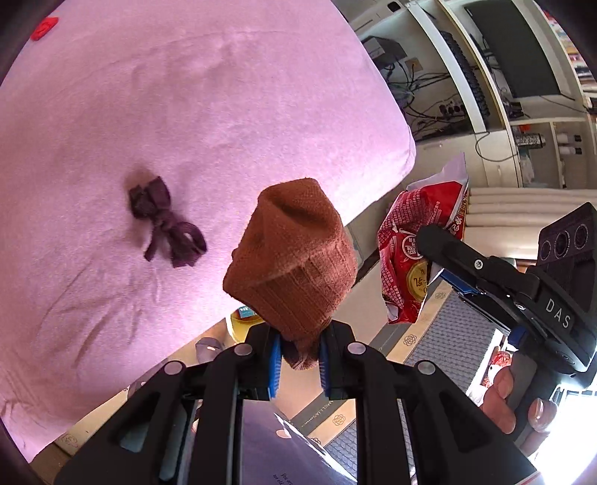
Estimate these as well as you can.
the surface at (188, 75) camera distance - 0.197 m
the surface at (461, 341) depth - 0.453 m
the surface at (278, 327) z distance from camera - 0.089 m
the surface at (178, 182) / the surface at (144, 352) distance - 0.194 m
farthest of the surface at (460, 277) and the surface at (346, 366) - The surface at (460, 277)
